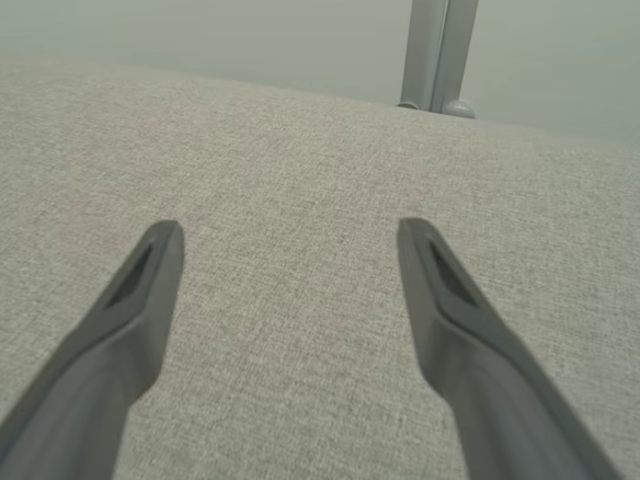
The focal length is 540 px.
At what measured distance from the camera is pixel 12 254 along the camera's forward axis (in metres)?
0.21

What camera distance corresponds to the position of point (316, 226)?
0.773 ft

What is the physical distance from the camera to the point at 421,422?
0.17m

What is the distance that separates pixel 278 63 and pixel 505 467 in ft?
2.21

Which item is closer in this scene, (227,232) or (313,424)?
(313,424)

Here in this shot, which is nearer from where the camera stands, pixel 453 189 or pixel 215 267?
pixel 215 267

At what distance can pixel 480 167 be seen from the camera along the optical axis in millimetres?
291

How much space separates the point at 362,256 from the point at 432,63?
1.578 feet

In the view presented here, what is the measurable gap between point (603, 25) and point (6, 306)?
606 mm

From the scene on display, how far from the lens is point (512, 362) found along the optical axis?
7.8 cm

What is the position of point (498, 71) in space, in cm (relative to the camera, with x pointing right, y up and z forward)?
(20.4, 19.3, 62.7)

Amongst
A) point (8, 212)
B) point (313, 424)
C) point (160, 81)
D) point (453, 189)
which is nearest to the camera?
point (313, 424)

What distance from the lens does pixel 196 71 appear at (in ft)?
2.40

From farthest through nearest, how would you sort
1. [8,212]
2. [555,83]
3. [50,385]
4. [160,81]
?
[555,83] → [160,81] → [8,212] → [50,385]

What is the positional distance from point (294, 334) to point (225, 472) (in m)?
0.05

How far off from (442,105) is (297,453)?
0.58 meters

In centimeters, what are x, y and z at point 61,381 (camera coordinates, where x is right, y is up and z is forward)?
(-3.4, -1.9, 7.1)

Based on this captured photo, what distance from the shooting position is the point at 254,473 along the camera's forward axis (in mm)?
152

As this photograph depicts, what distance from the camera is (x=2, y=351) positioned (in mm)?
176

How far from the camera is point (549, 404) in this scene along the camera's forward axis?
0.235 ft

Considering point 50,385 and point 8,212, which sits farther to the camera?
point 8,212

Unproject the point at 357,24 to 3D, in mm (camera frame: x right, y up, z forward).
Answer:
(45, 254, 626)

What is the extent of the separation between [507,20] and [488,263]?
0.47 metres
